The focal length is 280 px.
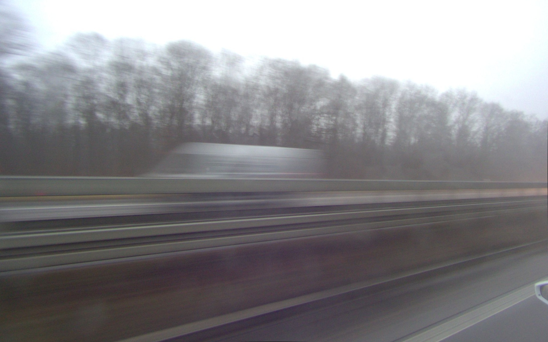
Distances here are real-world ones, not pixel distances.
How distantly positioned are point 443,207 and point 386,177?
1.68 metres

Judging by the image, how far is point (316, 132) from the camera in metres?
38.6

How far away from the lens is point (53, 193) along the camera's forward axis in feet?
9.31

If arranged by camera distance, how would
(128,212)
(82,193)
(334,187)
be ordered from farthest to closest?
(334,187), (128,212), (82,193)

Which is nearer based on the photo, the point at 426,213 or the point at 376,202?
the point at 426,213

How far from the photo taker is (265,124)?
36.1 metres

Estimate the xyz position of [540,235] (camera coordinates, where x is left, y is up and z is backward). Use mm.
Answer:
(-6205, -1420, -6600)

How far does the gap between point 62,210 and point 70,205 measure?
526 mm

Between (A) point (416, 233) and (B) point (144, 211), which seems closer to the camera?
(B) point (144, 211)

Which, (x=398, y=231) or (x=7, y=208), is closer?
(x=7, y=208)

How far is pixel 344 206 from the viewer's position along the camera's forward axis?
191 inches

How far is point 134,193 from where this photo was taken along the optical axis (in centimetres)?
325

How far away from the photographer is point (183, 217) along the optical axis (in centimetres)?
387

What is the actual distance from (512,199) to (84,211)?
9.77m

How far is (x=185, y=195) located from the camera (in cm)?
351

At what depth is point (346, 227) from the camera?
4675mm

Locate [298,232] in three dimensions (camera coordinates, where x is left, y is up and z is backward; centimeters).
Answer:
(-33, -84, -410)

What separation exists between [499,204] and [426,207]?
3.39 metres

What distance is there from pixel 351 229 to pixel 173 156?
42162mm

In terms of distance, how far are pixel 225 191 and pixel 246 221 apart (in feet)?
1.52

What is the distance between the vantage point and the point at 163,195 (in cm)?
339

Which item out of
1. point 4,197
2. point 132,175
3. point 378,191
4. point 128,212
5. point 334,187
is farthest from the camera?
point 378,191

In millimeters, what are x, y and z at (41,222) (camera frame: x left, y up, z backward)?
(2684, -548, -3217)
